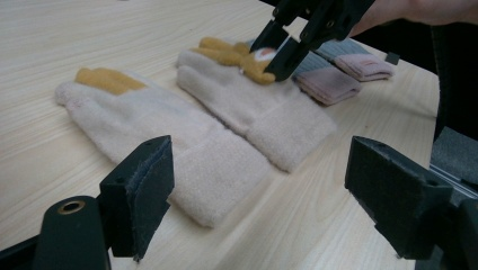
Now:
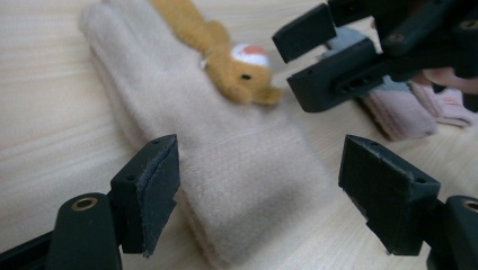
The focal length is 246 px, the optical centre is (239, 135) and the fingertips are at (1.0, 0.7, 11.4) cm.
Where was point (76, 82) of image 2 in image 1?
[63, 141]
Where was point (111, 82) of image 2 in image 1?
[94, 131]
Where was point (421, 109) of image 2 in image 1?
[344, 76]
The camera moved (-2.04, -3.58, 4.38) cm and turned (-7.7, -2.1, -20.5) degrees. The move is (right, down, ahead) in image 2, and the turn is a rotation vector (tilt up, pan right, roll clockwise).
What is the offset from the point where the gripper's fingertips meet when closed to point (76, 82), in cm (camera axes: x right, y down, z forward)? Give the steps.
Same point in image 1: (63, 141)
Lens distortion: small
Corrected for the turn = (63, 141) rotated by (7.7, 2.1, 20.5) degrees = (87, 48)
Disparity in y = 48 - 82 = -34 px
Pixels from centre = 48 - 135 = -87 px
Depth = (focal length * move down - pixels from centre * move ahead) / disparity = (246 * (-3.58) - (-87) * 4.38) / (-34) = (-880.68 - (-381.06)) / (-34) = -499.62 / (-34) = 14.7 cm
Right of the camera ~ -9.9 cm
Down from the camera ~ -3.2 cm
Offset = (right, down, depth) - fingertips = (-9.9, -3.2, 14.7) - (1.0, 0.7, 11.4) = (-10.9, -3.9, 3.3) cm
Between the fingers? no
